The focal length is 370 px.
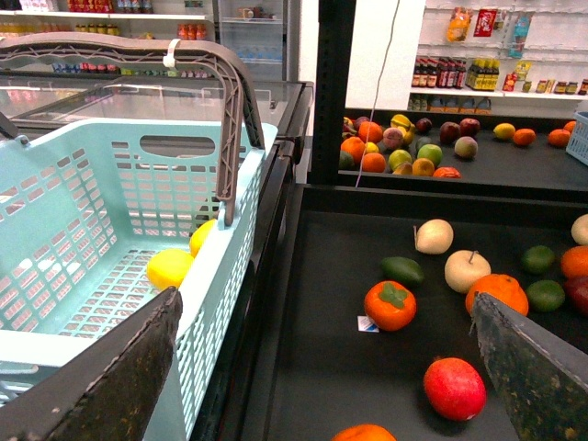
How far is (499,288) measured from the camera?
2.034ft

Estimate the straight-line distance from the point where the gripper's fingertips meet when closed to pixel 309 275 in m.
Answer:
0.66

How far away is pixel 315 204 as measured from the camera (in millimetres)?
957

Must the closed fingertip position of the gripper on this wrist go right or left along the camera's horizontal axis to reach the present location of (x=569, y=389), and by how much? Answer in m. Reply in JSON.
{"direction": "right", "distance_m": 0.044}

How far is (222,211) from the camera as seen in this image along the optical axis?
26.0 centimetres

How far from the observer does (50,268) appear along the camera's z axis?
42.1cm

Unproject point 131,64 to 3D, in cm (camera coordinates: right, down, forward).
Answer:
(-12.0, -11.8, 27.0)

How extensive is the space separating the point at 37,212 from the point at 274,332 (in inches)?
13.34

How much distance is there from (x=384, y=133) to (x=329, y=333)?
3.181 ft

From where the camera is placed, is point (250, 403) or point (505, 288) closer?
point (250, 403)

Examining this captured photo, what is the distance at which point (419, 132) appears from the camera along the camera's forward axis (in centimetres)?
158.5

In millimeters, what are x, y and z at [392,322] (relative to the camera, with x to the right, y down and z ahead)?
(165, 162, 607)

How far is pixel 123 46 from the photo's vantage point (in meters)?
0.27

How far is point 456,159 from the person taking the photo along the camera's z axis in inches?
53.61

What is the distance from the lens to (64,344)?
0.561 ft

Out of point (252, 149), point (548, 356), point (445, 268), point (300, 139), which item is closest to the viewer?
point (548, 356)

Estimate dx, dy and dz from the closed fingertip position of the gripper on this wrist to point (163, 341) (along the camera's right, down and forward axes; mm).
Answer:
(-40, 7, -13)

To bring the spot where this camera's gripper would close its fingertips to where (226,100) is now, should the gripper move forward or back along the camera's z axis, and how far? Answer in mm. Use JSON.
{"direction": "forward", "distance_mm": 164}

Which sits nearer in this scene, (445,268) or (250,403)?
(250,403)

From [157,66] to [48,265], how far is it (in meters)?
0.28

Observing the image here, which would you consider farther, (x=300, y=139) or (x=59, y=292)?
(x=300, y=139)

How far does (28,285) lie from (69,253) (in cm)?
6.8

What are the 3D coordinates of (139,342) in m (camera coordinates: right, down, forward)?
(-0.032, 0.025, 0.077)

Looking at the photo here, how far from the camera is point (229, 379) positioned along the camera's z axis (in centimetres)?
39.8

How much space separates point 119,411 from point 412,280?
68.5 centimetres

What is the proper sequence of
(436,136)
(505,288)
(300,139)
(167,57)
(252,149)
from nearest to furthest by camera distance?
(167,57), (252,149), (505,288), (300,139), (436,136)

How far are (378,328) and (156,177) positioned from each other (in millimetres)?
441
